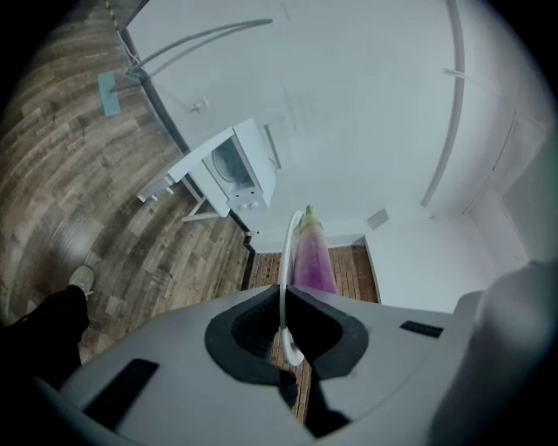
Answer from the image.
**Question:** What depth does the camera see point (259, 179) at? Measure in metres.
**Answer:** Approx. 0.652 metres.

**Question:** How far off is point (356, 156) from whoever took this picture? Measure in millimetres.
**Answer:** Approx. 782 millimetres.

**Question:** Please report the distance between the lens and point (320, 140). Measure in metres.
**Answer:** Approx. 0.742 metres.

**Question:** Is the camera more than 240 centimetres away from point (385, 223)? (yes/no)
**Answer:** No.

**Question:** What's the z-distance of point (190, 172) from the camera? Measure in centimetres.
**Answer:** Approx. 52.3 centimetres.

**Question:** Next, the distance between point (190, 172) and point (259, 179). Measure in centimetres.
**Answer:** Approx. 33.6 centimetres.

